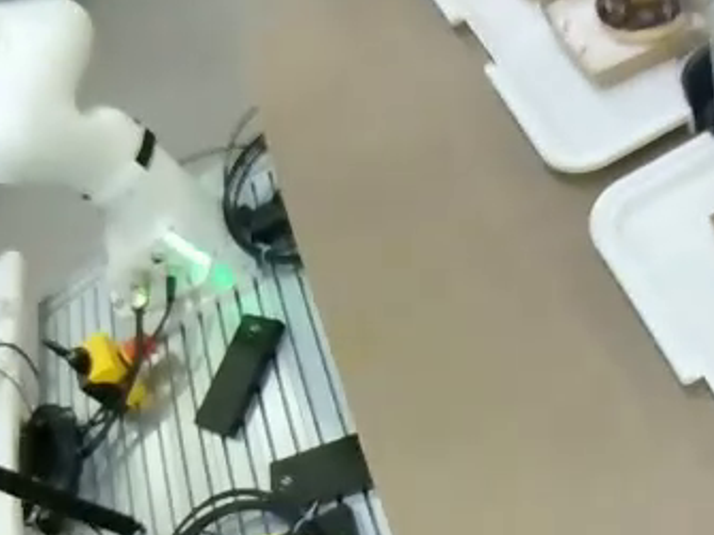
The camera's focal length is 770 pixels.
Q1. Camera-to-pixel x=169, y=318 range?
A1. Roughly 100.7 cm.

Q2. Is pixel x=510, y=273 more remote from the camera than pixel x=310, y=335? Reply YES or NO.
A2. NO.

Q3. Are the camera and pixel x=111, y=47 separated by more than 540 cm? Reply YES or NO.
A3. NO.

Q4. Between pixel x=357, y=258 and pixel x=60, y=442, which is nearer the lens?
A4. Pixel x=357, y=258 is closer to the camera.

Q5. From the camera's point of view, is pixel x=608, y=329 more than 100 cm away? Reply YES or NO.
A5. NO.

